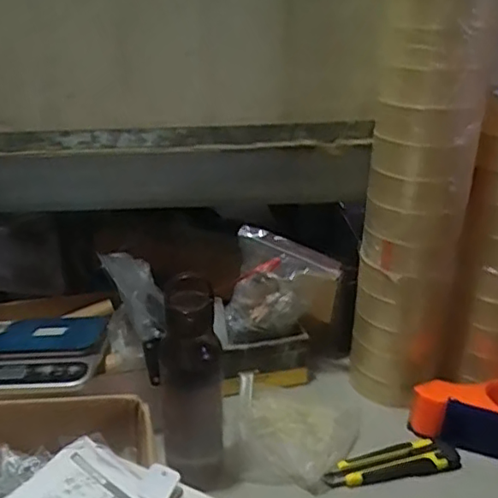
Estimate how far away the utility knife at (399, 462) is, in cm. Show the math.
Edges: (321, 479), (460, 456)
Real size across the line of sight ≈ 16.1 cm
Size in pixels = √((460 − 321)² + (479 − 456)²) = 141 px
Focal length ≈ 590 px
Distance from the camera = focal length × real size ÷ size in pixels = 590 × 16.1 ÷ 141 = 67.4 cm
